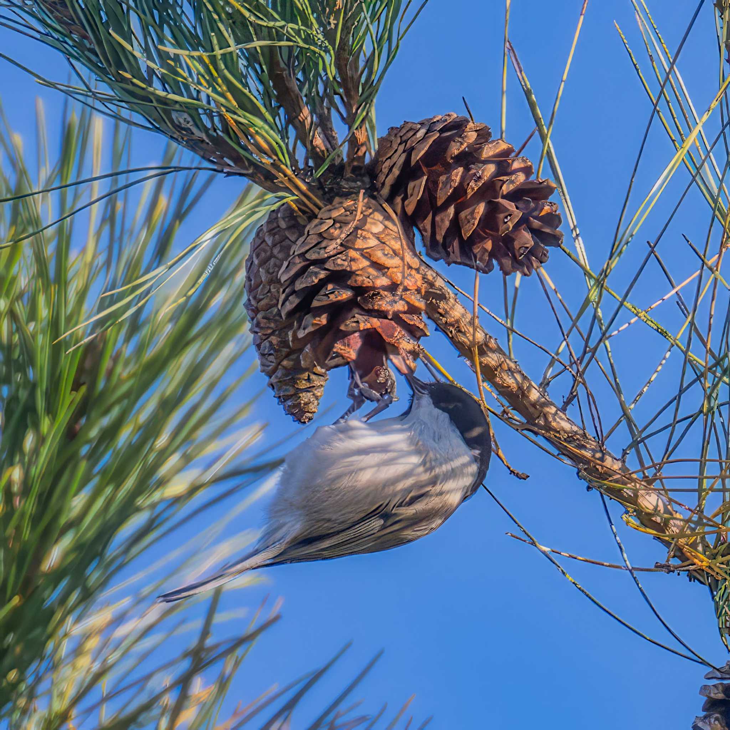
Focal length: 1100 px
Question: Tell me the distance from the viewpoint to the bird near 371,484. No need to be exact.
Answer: Roughly 0.32m

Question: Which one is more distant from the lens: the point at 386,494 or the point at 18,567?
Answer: The point at 18,567

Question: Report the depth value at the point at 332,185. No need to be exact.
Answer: Roughly 0.36m

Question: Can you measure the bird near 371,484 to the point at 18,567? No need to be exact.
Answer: Roughly 0.22m

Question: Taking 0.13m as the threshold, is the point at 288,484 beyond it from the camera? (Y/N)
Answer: Y

